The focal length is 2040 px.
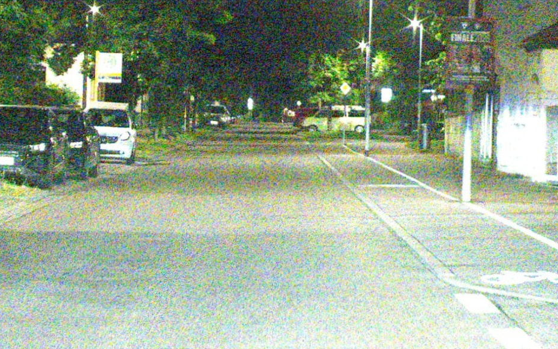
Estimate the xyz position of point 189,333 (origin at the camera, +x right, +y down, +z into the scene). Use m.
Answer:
(-0.62, 1.09, 14.18)

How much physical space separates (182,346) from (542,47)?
120ft

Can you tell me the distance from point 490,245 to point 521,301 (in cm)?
594

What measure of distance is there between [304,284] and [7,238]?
6776 millimetres

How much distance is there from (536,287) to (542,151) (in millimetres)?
31221

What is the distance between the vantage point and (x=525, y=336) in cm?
1411

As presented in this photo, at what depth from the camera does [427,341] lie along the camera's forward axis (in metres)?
13.8

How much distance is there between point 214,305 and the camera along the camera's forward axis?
16149mm

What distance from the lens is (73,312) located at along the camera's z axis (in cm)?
1564

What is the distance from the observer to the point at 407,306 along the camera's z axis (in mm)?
16170

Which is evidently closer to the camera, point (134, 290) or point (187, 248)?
point (134, 290)

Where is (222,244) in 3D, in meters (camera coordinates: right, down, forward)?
(-0.63, 0.78, 23.14)

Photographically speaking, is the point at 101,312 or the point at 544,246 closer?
the point at 101,312

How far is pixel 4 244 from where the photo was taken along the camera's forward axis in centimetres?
2269

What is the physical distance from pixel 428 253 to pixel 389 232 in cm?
405

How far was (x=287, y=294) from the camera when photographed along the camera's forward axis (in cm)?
1692

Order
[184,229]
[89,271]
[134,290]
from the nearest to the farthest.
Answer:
[134,290]
[89,271]
[184,229]

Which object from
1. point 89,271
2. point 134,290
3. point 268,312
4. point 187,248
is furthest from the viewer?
point 187,248

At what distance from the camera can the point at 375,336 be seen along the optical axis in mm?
13931

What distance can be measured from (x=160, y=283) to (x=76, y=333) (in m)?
3.92

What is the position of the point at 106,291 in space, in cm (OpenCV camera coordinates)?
(-144, 97, 1722)

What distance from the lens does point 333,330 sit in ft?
47.0
